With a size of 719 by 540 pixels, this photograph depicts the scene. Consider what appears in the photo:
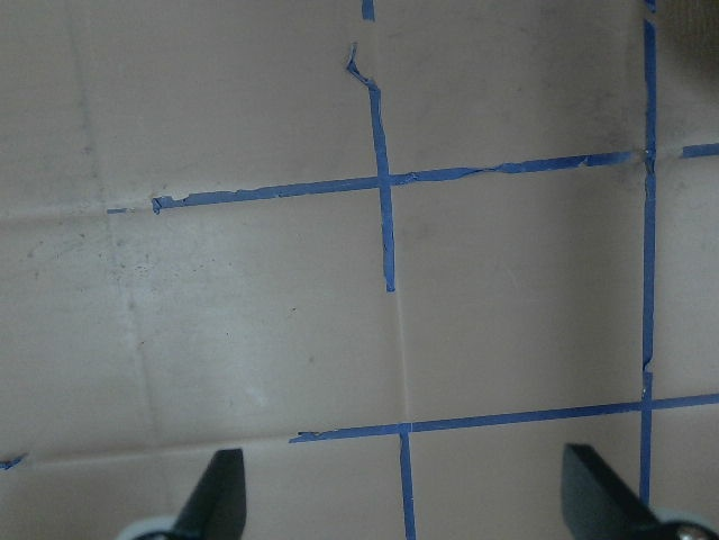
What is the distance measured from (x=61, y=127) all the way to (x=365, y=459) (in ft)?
1.361

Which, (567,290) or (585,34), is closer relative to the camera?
(585,34)

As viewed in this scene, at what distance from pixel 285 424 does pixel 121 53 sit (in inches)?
14.39

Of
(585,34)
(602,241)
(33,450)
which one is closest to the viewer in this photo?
(585,34)

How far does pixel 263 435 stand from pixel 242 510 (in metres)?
0.386

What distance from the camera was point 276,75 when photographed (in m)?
0.444

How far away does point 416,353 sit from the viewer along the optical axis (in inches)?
19.45

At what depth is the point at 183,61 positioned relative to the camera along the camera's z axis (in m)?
0.441

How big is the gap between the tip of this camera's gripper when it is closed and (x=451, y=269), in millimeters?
331

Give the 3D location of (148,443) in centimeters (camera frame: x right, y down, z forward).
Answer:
(-21.4, 17.5, 51.0)

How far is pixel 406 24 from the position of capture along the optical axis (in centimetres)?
43.7

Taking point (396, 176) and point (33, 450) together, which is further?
point (33, 450)

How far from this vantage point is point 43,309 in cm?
48.3

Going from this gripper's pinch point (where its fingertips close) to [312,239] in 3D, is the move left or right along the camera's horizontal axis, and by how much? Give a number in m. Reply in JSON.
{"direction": "left", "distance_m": 0.059}

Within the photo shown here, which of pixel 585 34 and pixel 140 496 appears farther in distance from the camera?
pixel 140 496

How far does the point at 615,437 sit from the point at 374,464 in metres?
0.240

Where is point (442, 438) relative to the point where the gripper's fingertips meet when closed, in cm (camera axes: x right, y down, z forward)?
(6.4, 10.9, 35.1)

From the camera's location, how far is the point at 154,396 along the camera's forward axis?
0.500 metres

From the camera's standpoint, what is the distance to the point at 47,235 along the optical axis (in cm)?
46.9

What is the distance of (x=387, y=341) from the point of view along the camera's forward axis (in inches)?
19.35

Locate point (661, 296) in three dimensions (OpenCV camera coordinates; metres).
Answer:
(0.276, 0.028, 0.485)

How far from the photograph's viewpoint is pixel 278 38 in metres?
0.438

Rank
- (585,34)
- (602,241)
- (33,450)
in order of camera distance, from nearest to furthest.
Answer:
(585,34)
(602,241)
(33,450)

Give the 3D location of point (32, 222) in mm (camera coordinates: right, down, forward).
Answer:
(-302, -40, 466)

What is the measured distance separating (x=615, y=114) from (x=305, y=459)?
0.432 meters

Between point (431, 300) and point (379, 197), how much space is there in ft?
0.354

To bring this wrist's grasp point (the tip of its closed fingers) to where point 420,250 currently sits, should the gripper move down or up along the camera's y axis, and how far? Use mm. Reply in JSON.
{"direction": "up", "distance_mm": 75}
